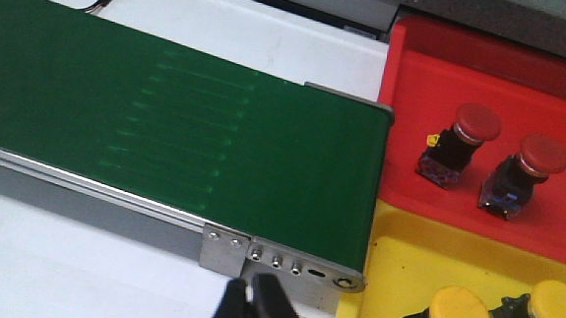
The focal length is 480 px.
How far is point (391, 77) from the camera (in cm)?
47.2
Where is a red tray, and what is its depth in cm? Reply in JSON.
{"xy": [442, 66], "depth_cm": 53.6}
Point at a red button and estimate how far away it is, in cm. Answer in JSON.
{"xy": [477, 120], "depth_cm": 39.0}
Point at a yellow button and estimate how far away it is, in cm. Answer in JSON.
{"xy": [458, 314], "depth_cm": 29.8}
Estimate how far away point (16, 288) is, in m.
0.352
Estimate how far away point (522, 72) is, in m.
0.521
